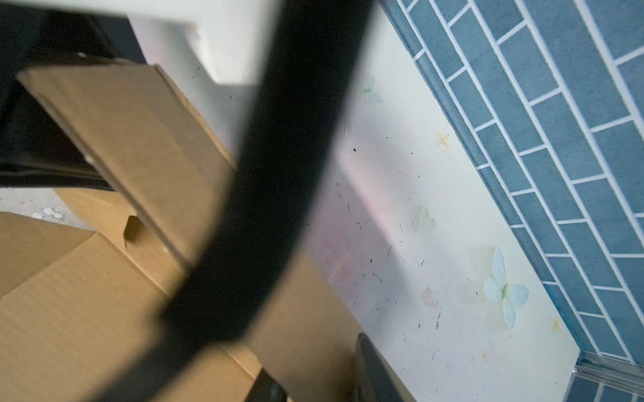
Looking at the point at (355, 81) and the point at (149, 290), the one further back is the point at (355, 81).
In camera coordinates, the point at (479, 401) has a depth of 34.6 centimetres.
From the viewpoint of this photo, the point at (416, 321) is 32.7 centimetres away.
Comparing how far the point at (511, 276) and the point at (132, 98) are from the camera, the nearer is the point at (132, 98).
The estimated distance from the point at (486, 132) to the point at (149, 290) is 50.8 centimetres.
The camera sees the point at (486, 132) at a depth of 42.3 centimetres.
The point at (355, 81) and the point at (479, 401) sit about 46.6 centimetres from each other.
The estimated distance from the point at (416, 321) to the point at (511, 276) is 22.1 centimetres.
